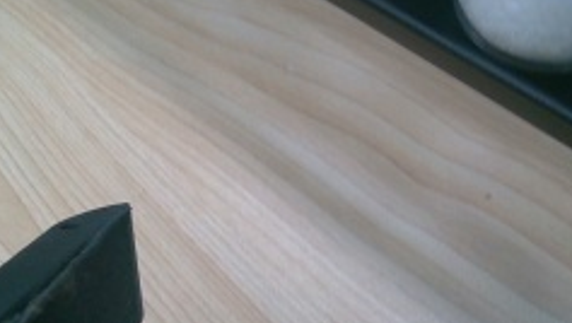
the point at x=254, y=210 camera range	6.7 inches
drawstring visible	0
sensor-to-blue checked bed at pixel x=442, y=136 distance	can't see any blue checked bed
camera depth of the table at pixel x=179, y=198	6.9 inches
